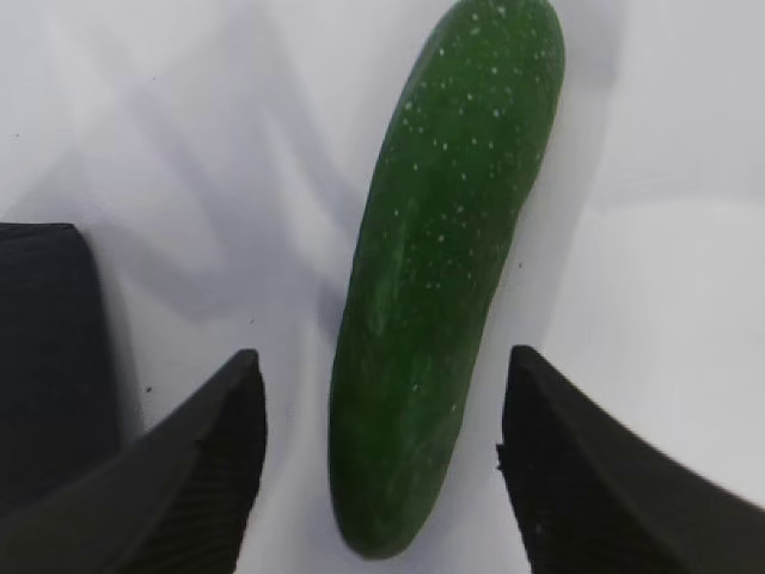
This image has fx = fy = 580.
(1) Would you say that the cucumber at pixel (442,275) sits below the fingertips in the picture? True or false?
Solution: false
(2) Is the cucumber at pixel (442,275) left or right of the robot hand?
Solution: right
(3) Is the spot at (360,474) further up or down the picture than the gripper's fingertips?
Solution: down
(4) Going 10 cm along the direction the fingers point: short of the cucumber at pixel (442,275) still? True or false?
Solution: false
